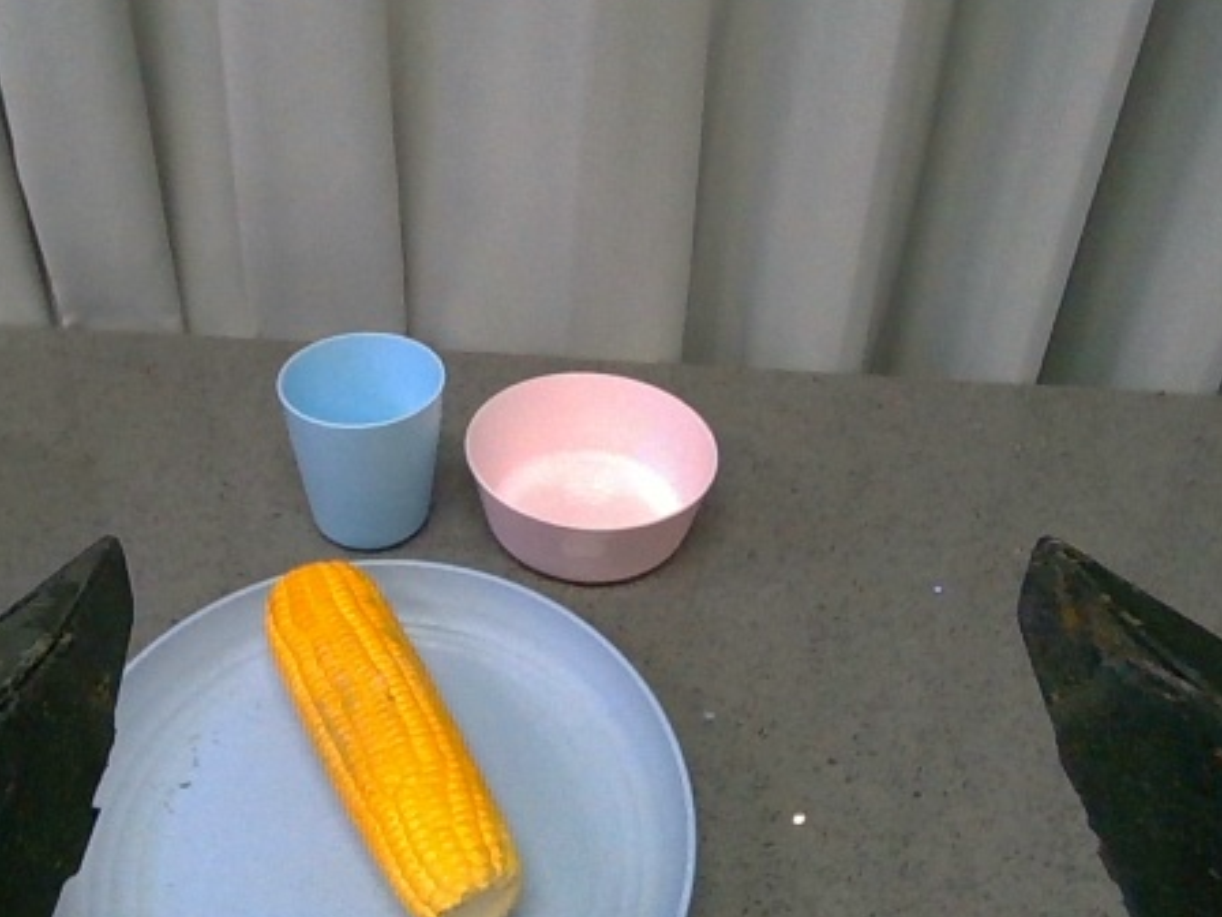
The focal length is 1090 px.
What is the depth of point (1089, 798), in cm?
9.0
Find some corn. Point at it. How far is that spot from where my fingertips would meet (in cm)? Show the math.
Where the fingertips would meet: pixel (550, 565), depth ≈ 10.0 cm
Corn: pixel (369, 705), depth ≈ 37.9 cm
Ahead = object depth − fingertip depth = 37.9 − 10.0 = 27.9 cm
Right of the fingertips ≈ -4.1 cm
Down from the fingertips ≈ 11.2 cm
Distance = √(ahead² + right² + down²) = √(27.9² + (-4.1)² + 11.2²) = 30.3 cm
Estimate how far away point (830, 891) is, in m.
0.37
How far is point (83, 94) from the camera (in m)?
0.60
